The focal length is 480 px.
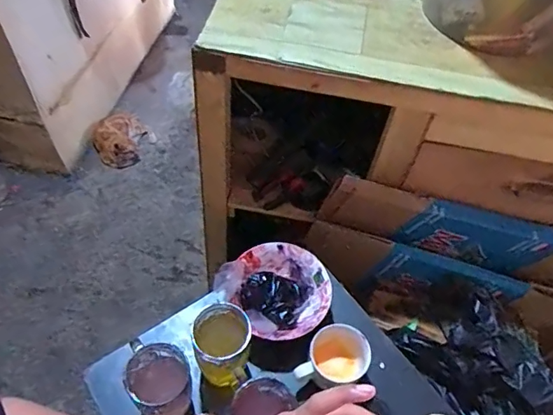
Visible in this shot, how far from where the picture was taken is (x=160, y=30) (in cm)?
256.7

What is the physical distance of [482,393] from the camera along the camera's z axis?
72.9 centimetres

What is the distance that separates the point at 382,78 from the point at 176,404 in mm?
485

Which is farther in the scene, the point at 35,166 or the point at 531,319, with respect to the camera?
the point at 35,166

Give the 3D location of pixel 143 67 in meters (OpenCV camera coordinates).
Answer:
(-0.645, -0.680, 2.325)

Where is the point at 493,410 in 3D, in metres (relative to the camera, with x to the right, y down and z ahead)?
(0.325, 0.304, 0.717)

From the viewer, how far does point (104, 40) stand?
2049mm

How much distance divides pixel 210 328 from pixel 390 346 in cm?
29.6

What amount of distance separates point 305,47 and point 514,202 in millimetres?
410

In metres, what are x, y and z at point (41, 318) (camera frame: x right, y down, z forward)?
(-0.766, 0.362, 1.564)

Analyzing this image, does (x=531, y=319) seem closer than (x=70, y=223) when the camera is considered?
Yes

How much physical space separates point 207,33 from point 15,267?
1.44 metres

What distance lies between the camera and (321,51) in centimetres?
66.2

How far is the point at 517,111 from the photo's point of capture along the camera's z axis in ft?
2.09

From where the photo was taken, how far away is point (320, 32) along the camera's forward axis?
68.6cm

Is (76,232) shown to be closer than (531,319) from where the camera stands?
No

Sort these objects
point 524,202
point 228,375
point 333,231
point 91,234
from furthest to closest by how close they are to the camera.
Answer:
point 91,234 → point 333,231 → point 524,202 → point 228,375

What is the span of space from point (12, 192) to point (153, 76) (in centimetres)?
85.8

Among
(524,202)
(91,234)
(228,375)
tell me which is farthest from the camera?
(91,234)

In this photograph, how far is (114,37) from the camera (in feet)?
6.81

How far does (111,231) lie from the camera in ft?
5.88

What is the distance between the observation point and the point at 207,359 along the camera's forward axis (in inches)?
22.72

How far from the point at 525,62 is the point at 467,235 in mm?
285
